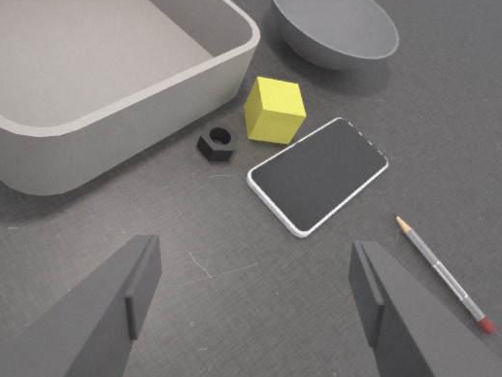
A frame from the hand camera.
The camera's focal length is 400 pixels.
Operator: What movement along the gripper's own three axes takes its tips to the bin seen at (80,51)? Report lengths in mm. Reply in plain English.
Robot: That's 171 mm to the left, 38 mm up and 276 mm forward.
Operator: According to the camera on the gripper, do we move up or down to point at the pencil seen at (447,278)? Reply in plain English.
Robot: Down, as the camera sees it.
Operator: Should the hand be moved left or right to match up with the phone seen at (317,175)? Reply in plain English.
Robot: right
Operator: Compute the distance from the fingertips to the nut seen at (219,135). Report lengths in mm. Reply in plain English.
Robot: roughly 245 mm
